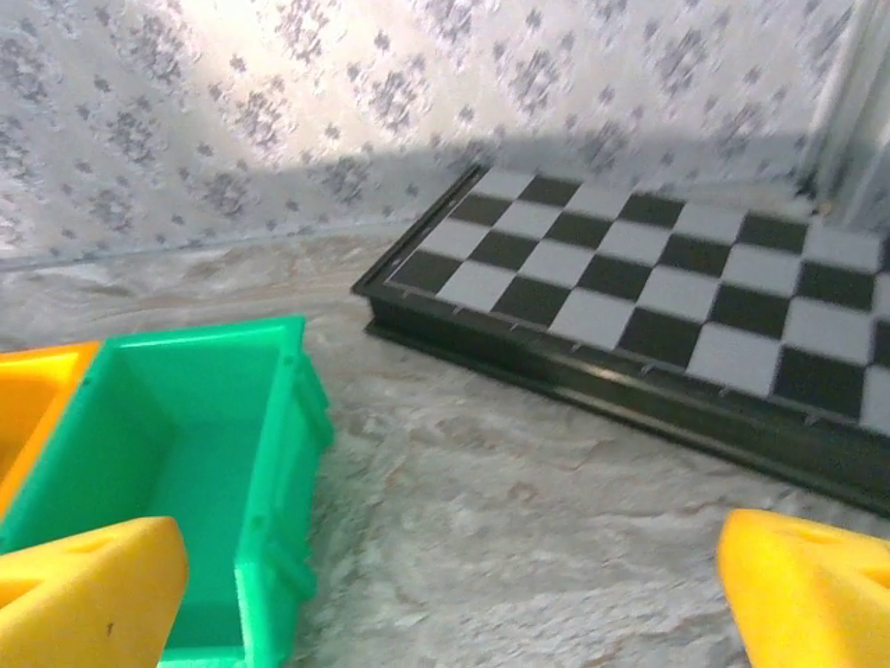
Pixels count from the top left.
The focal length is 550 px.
Q: How far past the fingertips, in the pointing direction, is the checkerboard located at <733, 309>, in centimetres?
A: About 22.0 centimeters
Q: State the lateral offset of the checkerboard located at <733, 309> with respect to the gripper tips. Use centimetres.
A: 16.7 centimeters to the right
Q: Check the distance from my fingertips to the yellow-orange bin located at <38, 379>. Use centimetres.
A: About 33.6 centimeters
